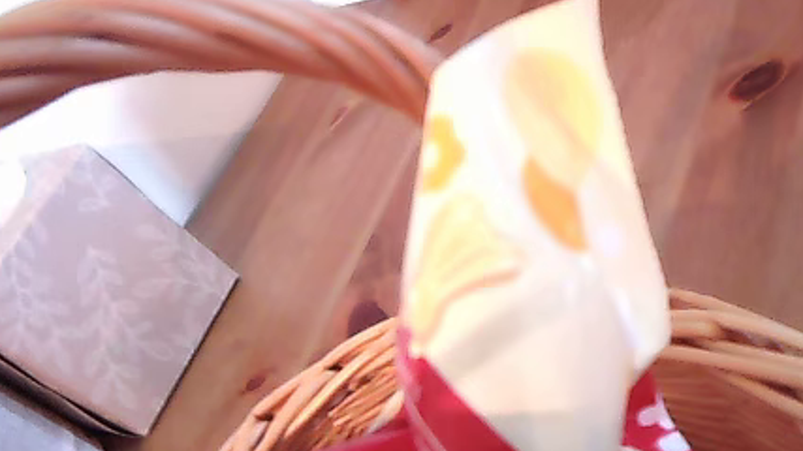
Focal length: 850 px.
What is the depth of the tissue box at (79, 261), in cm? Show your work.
Actual size ~ 11.9 cm
Edge pixels: (11, 378), (127, 180)
Size in the image = sqrt((127 - 11)**2 + (378 - 180)**2) = 229 px
Depth = focal length * actual size / size in the image = 850 * 11.9 / 229 = 44.2 cm
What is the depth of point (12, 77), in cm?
13.0
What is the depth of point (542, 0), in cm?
56.3
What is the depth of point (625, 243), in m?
0.10
